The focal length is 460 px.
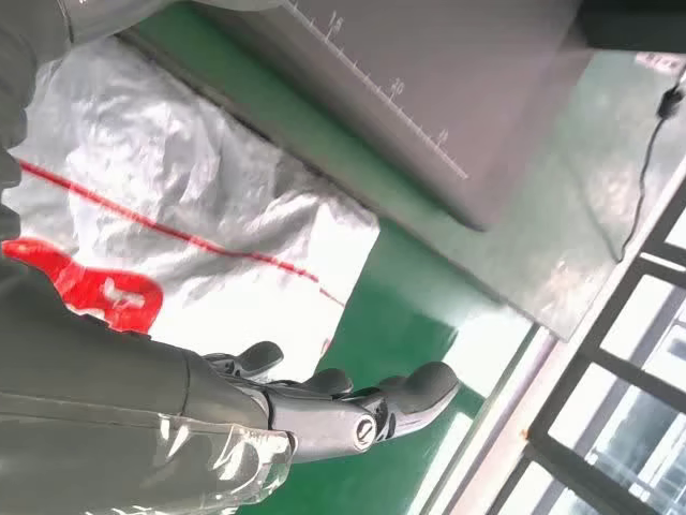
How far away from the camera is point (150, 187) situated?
0.717 feet

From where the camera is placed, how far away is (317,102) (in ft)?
0.744

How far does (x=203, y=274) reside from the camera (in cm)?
25.3

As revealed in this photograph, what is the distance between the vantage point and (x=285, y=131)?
0.781 ft

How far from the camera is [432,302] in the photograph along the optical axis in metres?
0.411

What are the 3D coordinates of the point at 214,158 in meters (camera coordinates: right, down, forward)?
(-0.065, -0.050, 0.232)

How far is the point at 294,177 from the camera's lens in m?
0.267

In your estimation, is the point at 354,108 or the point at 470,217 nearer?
the point at 354,108

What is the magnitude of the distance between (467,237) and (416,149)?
0.449ft

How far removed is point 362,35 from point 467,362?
381 millimetres

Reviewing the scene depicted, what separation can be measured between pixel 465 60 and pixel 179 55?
0.479 ft

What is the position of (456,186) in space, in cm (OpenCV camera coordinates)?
(7.1, -4.5, 29.1)

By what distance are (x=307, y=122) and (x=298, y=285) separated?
0.106 metres

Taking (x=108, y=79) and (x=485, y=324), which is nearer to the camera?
(x=108, y=79)

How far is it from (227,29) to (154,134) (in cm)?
5.8

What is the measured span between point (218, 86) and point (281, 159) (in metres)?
0.057

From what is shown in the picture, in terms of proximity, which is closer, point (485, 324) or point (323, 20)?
point (323, 20)

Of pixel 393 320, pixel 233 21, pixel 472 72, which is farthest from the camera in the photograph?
pixel 393 320

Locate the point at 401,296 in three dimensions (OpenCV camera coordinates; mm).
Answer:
(48, 32, 382)

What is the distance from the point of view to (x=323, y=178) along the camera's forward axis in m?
0.279

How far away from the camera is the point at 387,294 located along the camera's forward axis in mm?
369

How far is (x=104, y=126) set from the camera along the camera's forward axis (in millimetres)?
196

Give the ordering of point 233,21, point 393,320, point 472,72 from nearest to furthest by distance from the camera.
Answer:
point 233,21, point 472,72, point 393,320
